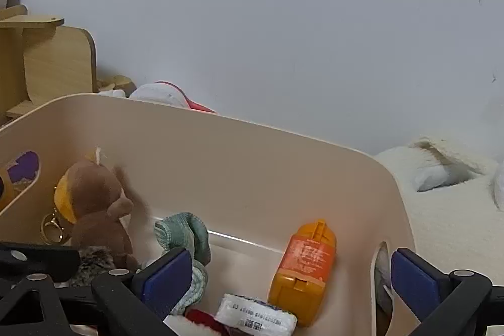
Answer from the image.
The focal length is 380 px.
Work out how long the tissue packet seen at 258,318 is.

4.7 centimetres

